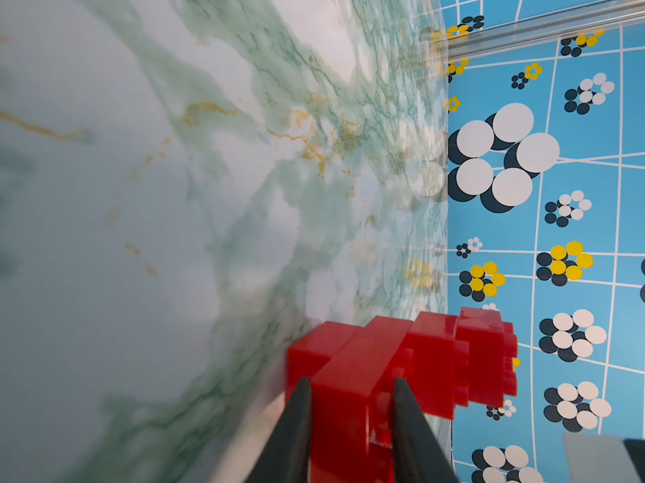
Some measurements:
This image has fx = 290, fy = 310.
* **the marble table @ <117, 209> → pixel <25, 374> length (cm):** 2.9
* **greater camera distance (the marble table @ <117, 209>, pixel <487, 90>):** pixel <487, 90>
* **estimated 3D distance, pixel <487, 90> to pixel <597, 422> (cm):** 66.7
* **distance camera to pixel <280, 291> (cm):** 11.1
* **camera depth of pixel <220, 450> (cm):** 8.9
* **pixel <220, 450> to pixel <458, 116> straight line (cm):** 70.9
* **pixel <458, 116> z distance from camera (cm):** 62.5
